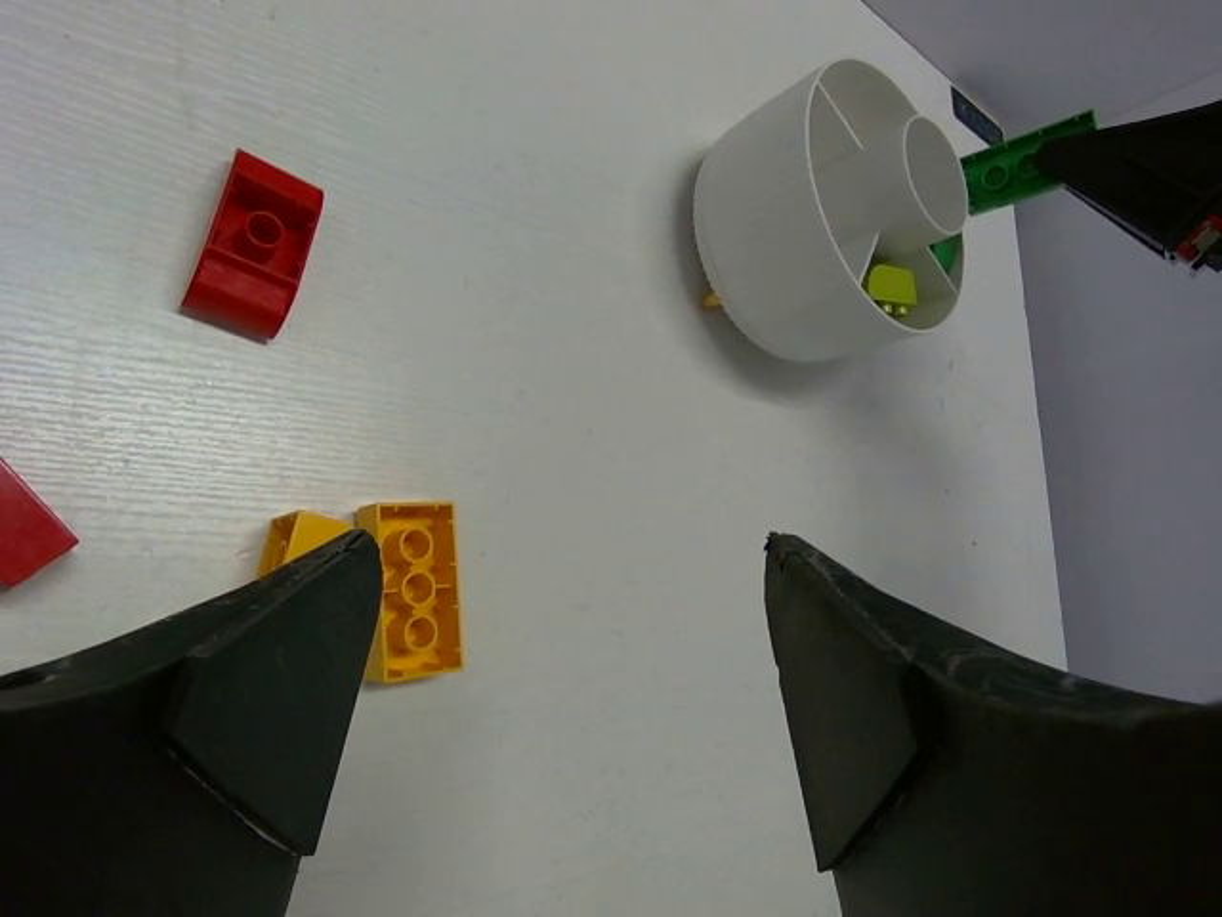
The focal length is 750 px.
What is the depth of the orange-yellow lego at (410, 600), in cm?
27.3
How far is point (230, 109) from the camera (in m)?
0.28
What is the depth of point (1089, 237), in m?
0.74
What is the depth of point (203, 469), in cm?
25.5
